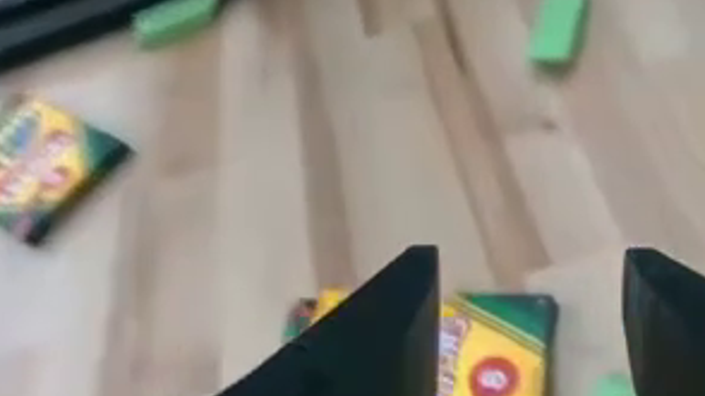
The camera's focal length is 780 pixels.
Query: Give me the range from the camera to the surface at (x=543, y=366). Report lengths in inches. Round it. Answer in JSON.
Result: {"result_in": 11}
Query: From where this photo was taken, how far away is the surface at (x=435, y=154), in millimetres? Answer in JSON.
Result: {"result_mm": 370}
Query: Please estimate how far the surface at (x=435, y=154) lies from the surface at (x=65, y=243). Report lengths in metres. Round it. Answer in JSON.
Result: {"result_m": 0.20}
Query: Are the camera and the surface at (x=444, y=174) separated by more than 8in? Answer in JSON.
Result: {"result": true}
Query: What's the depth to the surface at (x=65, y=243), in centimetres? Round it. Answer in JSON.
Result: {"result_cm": 42}
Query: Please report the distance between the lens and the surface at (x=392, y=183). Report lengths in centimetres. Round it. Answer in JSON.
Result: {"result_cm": 37}
